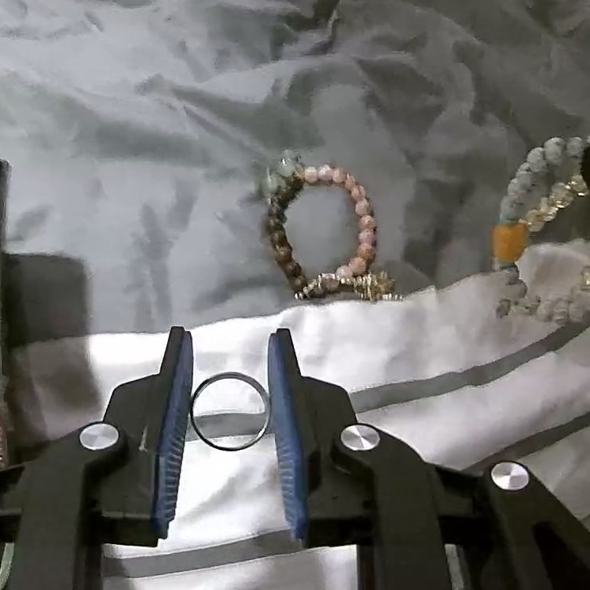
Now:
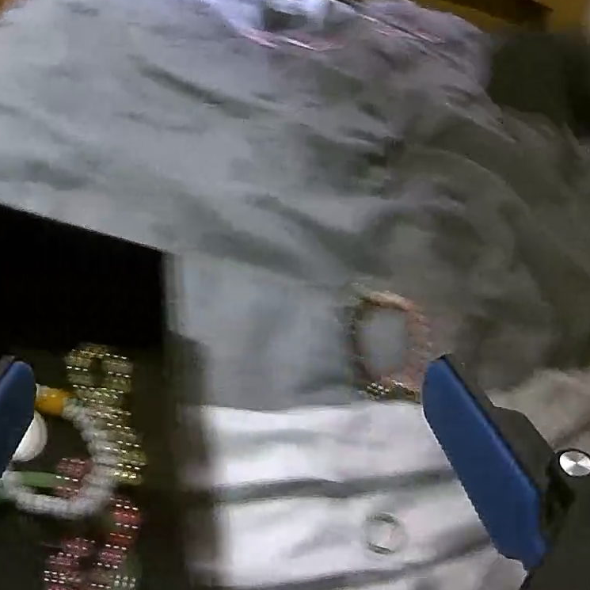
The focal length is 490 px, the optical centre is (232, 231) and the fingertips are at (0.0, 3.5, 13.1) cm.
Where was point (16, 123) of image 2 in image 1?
out of view
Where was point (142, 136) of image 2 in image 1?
[21, 49]
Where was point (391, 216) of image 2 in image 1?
[312, 77]
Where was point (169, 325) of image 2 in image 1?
[3, 248]
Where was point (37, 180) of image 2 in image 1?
out of view
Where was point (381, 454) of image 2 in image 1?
[314, 371]
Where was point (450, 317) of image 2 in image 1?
[401, 186]
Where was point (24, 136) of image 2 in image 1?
out of view
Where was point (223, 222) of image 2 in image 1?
[104, 118]
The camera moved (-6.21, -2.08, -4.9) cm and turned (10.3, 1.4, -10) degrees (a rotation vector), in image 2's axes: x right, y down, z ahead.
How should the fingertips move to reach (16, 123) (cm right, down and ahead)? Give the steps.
In image 1: out of view, so can't triangulate
Depth: about 30.4 cm
Right of the camera: about -14.7 cm
Down from the camera: about -7.3 cm
Offset = (right, down, depth) - fingertips = (-14.7, -7.3, 30.4) - (0.0, 3.5, 13.1) = (-14.7, -10.8, 17.3) cm
Would the fingertips close on that exact spot? no
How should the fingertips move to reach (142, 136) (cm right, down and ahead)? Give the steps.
In image 1: (21, 49)
Lens distortion: too large to triangulate
Depth: about 35.8 cm
Right of the camera: about -6.7 cm
Down from the camera: about -7.1 cm
Offset = (right, down, depth) - fingertips = (-6.7, -7.1, 35.8) - (0.0, 3.5, 13.1) = (-6.7, -10.6, 22.7) cm
Would the fingertips close on that exact spot? no
